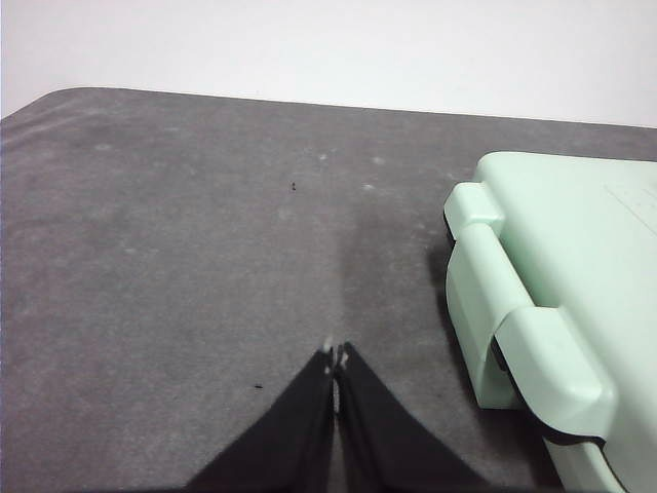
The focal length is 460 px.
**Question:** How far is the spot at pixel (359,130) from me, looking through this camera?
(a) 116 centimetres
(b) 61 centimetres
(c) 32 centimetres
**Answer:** (b) 61 centimetres

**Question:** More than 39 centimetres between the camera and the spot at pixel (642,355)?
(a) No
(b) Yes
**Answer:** (a) No

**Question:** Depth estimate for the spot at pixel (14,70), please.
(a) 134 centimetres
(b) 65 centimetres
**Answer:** (b) 65 centimetres

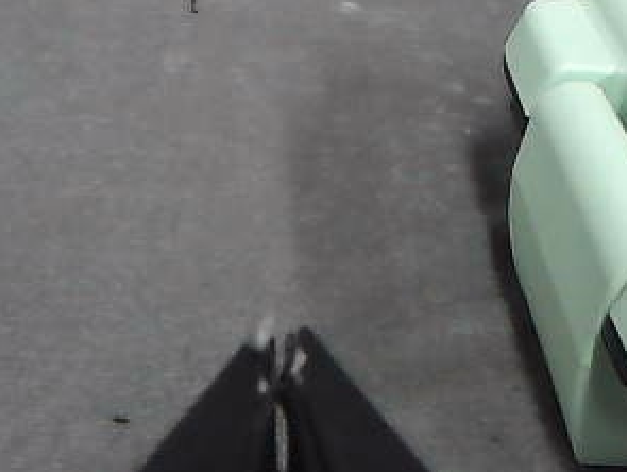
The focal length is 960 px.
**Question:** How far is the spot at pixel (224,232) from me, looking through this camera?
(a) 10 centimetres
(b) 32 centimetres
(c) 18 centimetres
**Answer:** (b) 32 centimetres

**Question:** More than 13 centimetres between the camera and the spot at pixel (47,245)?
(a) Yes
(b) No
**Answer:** (a) Yes

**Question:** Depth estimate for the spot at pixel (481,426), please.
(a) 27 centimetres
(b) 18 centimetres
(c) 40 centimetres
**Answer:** (a) 27 centimetres

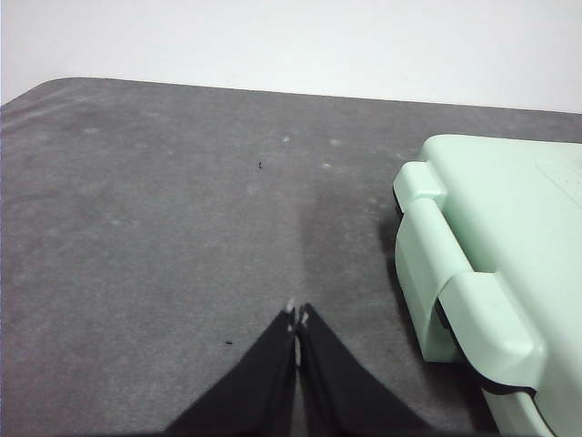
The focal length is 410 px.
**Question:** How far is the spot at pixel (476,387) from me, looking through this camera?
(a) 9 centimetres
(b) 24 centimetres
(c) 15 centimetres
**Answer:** (b) 24 centimetres

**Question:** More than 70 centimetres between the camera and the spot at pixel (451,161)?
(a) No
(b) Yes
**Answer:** (a) No

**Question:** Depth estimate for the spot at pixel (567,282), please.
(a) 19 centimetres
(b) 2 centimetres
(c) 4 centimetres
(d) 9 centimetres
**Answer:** (a) 19 centimetres

